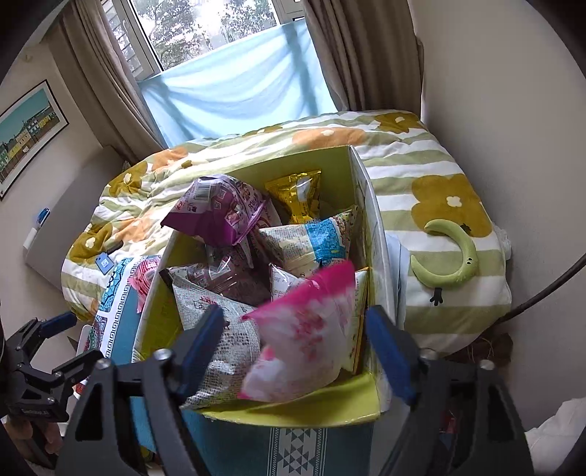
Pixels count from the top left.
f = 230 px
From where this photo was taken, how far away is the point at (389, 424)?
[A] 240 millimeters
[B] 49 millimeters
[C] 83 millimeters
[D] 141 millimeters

D

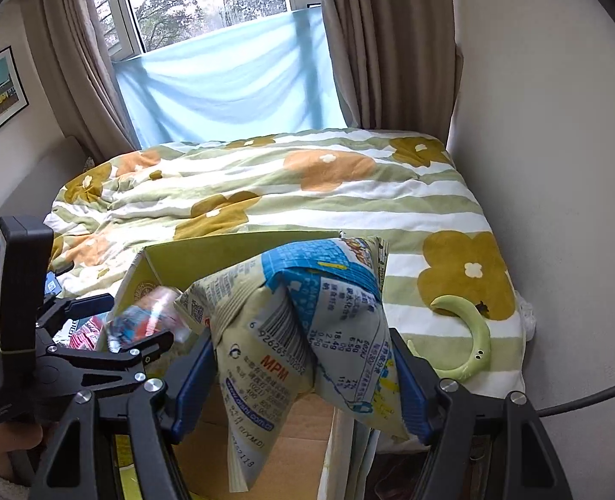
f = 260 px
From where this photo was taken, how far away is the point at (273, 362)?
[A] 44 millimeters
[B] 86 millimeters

B

